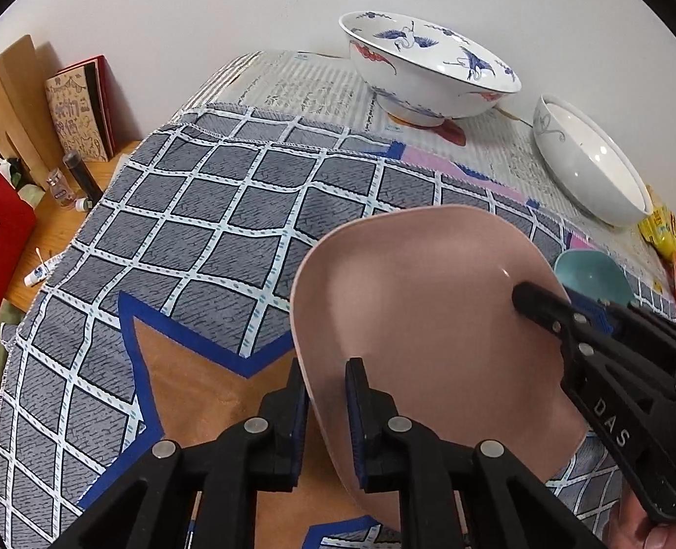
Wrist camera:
1. How far does the pink plate at pixel (421, 303) lie from the point of view of this shot? Report lengths in inches.
6.0 in.
2. Distance of pixel (248, 124) from camera < 22 in? Yes or no?
Yes.
3. delta depth pixel (164, 96) vs pixel (370, 127)? Report lengths in inches.
5.4 in.
4. Between pixel (162, 181) and the pink plate at pixel (421, 303), how far is it? Report lengths in inches.
7.5 in.
5. am i right that pixel (260, 340) is further from camera than pixel (162, 181)
Yes or no?
No.
